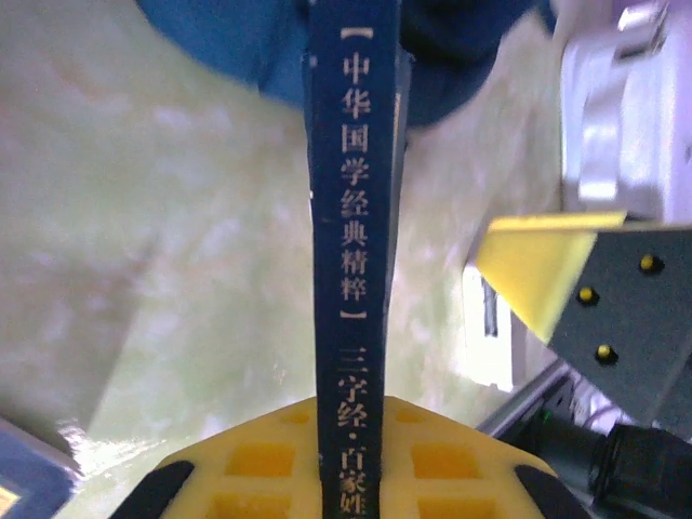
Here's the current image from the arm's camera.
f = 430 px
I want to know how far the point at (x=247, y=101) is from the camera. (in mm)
approx. 201 mm

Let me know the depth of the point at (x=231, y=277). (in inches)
approx. 8.0 in

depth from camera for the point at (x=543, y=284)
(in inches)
approx. 5.0 in

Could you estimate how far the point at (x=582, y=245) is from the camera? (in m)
approx. 0.119 m

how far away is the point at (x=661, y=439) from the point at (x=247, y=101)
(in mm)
approx. 407 mm

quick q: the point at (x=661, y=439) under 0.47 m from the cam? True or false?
true

